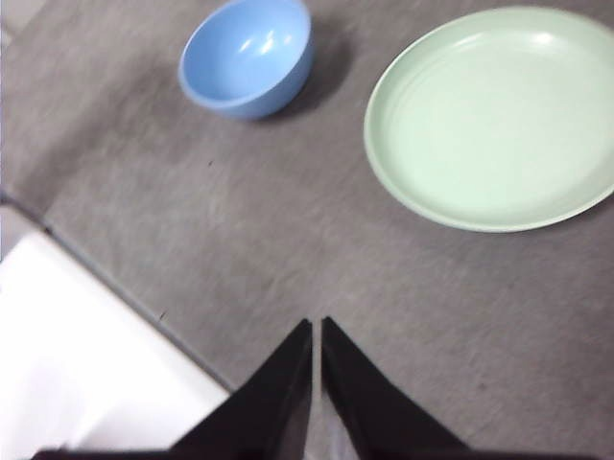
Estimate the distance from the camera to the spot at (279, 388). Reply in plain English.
About 8.4cm.
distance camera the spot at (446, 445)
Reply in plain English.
Roughly 6.7cm from the viewpoint.
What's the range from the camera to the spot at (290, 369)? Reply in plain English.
Its depth is about 9.1cm.
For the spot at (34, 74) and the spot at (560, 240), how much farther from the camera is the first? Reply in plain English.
The spot at (34, 74) is farther by 31.4cm.
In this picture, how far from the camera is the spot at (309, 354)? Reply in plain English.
10.5cm or so.
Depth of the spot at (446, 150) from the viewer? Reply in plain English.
Its depth is about 35.6cm.
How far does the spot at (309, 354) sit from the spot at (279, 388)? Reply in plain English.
I get 2.2cm.
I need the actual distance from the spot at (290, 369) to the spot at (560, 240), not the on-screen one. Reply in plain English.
Roughly 27.4cm.
